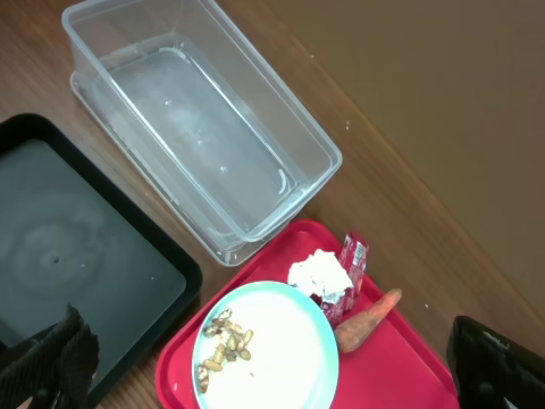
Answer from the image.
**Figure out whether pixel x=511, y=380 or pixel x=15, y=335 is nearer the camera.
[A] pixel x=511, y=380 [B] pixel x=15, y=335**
A

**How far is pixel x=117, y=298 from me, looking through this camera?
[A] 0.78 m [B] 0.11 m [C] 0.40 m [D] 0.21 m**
C

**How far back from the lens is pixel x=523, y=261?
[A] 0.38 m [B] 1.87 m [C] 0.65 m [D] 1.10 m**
C

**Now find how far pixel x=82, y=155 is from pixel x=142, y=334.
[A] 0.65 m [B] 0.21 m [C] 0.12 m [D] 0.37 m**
B

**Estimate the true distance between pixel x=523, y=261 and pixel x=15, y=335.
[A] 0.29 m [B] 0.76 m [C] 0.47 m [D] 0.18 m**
B

